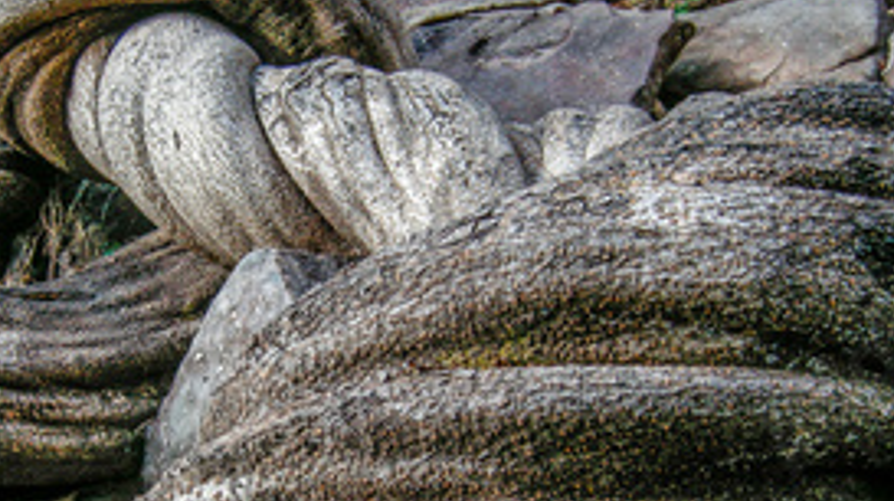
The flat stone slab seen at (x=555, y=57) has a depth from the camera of 2.350 meters.
